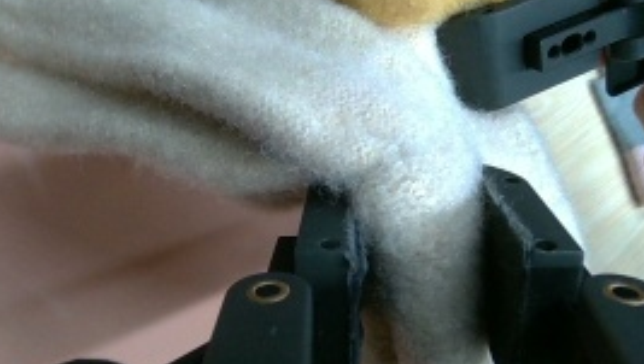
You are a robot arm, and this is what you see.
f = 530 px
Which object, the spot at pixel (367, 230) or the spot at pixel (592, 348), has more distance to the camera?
The spot at pixel (367, 230)

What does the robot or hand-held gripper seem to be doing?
It seems to be gripping a fold of soft, light-coloured fabric between its two black jaws.

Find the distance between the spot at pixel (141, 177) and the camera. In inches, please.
7.5 inches

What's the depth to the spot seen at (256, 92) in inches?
3.4 inches

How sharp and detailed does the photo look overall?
The photo is somewhat soft and low in resolution, though the fuzzy texture of the fabric still shows.

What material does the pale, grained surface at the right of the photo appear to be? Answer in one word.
Wood

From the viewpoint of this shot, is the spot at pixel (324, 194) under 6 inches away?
Yep

